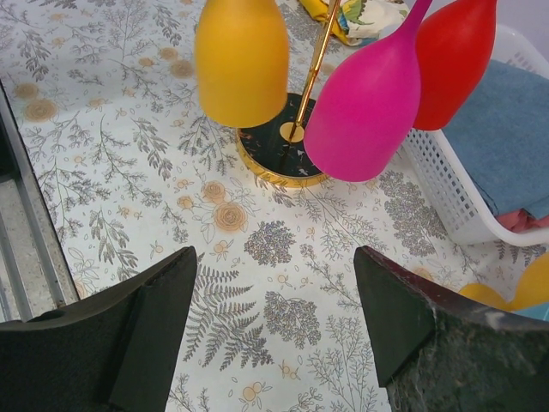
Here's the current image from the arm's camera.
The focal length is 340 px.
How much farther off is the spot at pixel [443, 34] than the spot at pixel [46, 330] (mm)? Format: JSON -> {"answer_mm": 218}
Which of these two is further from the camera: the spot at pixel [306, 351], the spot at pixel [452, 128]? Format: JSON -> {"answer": "spot at pixel [452, 128]"}
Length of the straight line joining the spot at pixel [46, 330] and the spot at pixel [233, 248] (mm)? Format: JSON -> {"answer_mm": 342}
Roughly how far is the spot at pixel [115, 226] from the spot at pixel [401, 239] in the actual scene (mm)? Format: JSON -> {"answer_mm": 355}
